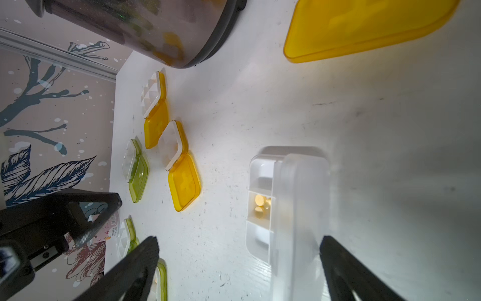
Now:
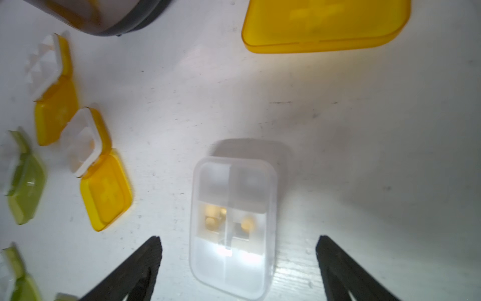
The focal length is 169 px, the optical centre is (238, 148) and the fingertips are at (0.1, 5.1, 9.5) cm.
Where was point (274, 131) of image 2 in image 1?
[316, 131]
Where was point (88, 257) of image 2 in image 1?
[171, 231]
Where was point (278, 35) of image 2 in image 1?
[318, 43]
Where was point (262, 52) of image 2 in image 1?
[303, 61]
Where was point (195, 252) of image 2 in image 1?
[245, 236]
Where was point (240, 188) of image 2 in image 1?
[283, 180]
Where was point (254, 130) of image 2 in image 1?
[298, 130]
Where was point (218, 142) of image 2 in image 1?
[266, 142]
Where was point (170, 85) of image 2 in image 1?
[229, 98]
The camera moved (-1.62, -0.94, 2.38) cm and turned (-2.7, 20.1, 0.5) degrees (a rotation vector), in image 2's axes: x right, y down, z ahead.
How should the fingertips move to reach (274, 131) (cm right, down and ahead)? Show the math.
Same point in image 1: (316, 131)
Lens distortion: small
With the camera's turn undone = (316, 131) rotated by (2.7, -20.1, -0.5) degrees = (252, 124)
Disparity in x = 252 - 274 = -22 px
Pixels from centre = 252 - 238 = 14 px
Depth = (focal length * move right - pixels from centre * move ahead) / disparity = (169 * (-1.62) - 14 * 2.38) / (-22) = (-273.78 - 33.32) / (-22) = -307.1 / (-22) = 14.0 cm
Right of the camera = (x - centre x) * depth / focal length = (274 - 238) * 14.0 / 169 = 3.0 cm
Down from the camera = (y - centre y) * depth / focal length = (131 - 148) * 14.0 / 169 = -1.4 cm
From the fingertips = (right, down, depth) - fingertips = (3.0, -1.4, 14.0) - (0.1, 5.1, 9.5) = (2.9, -6.5, 4.5) cm
If I closed now, would that point be between the fingertips? no
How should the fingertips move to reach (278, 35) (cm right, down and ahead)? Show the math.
Same point in image 1: (318, 43)
Lens distortion: small
With the camera's turn undone = (318, 43) rotated by (2.7, -20.1, -0.5) degrees = (254, 42)
Disparity in x = 254 - 278 = -24 px
Pixels from centre = 254 - 238 = 16 px
Depth = (focal length * move right - pixels from centre * move ahead) / disparity = (169 * (-1.62) - 16 * 2.38) / (-24) = (-273.78 - 38.08) / (-24) = -311.86 / (-24) = 13.0 cm
Right of the camera ~ 3.1 cm
Down from the camera ~ -8.1 cm
From the fingertips = (right, down, depth) - fingertips = (3.1, -8.1, 13.0) - (0.1, 5.1, 9.5) = (3.0, -13.2, 3.5) cm
If I closed now, would that point be between the fingertips? no
